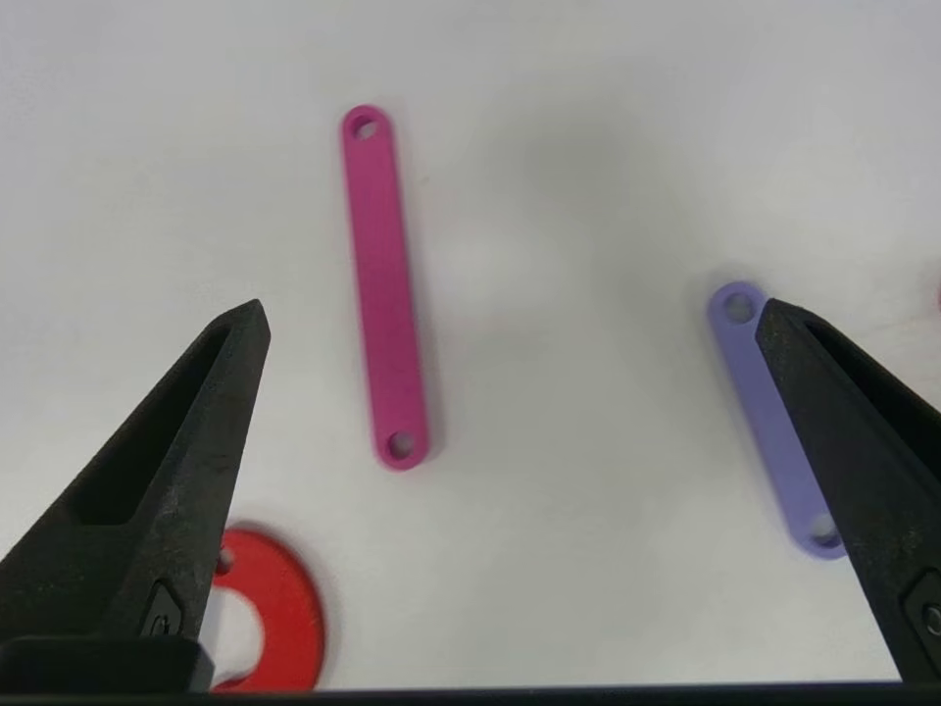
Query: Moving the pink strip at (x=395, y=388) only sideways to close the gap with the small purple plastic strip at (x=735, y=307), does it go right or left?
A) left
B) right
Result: B
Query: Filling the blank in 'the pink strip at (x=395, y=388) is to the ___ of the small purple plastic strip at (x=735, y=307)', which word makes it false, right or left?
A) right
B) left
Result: A
